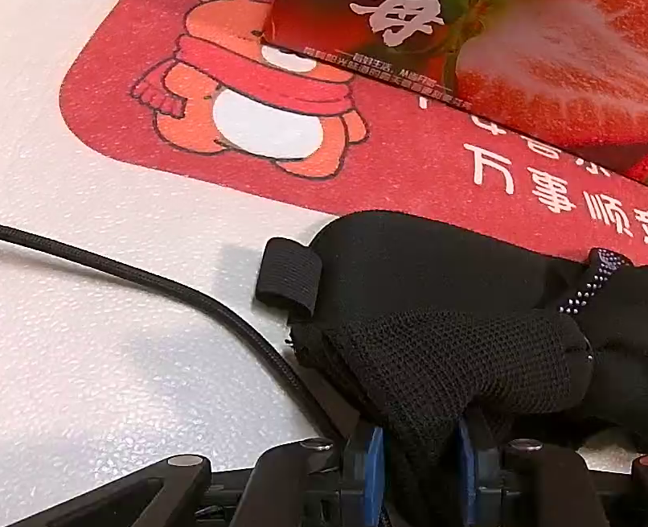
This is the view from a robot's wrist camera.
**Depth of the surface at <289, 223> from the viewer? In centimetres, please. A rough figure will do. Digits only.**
21

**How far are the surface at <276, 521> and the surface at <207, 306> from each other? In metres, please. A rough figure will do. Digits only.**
0.10

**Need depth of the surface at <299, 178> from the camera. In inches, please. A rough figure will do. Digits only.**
9

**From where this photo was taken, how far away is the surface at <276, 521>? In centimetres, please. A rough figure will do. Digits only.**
8

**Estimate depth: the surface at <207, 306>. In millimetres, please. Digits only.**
174

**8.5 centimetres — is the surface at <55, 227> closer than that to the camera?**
no

